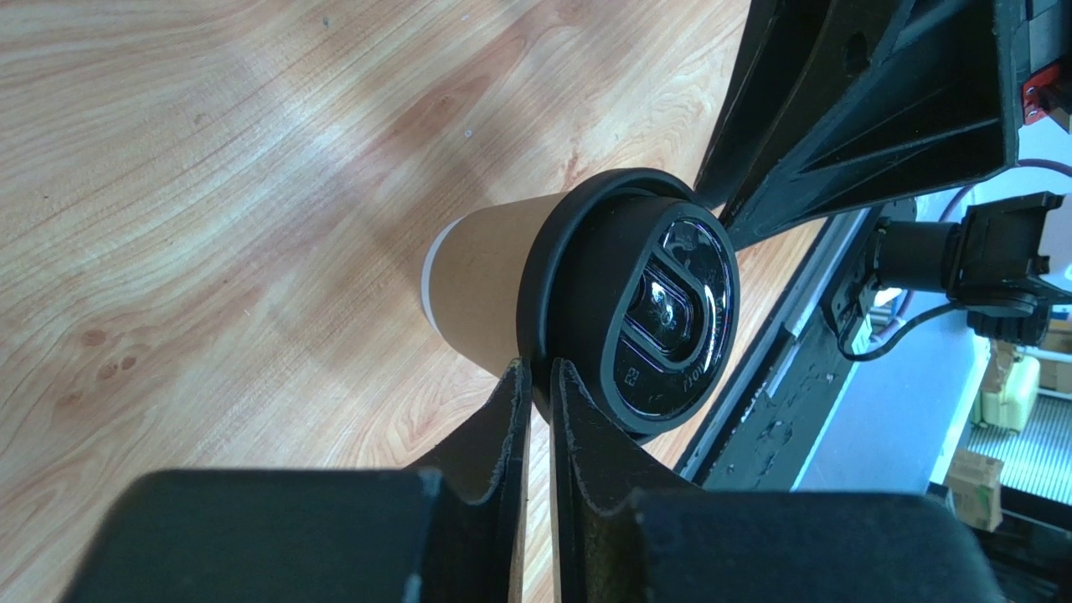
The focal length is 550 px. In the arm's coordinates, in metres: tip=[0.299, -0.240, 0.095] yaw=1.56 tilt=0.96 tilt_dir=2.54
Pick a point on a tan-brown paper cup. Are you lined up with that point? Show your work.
Tan-brown paper cup: pixel (478, 252)
Where the gripper would land if lowered vertically: (402, 330)
Offset right in the picture ≈ 0.010 m
Offset up in the picture ≈ 0.033 m
Picture right, in the arm's axes = (cos(yaw), sin(yaw)) = (cos(1.56), sin(1.56)) = (0.011, 1.000)
Picture up, in the arm's axes = (-sin(yaw), cos(yaw)) = (-1.000, 0.011)
Move = offset right × picture right + offset up × picture up = 0.010 × (0.011, 1.000) + 0.033 × (-1.000, 0.011) = (-0.033, 0.010) m
Goal = tip + move = (0.299, -0.240) + (-0.033, 0.010) = (0.266, -0.230) m
Distance to move = √((-0.033)² + 0.010²) = 0.034 m
Lined up (within 0.02 m)? 0.034 ≥ 0.02, so no
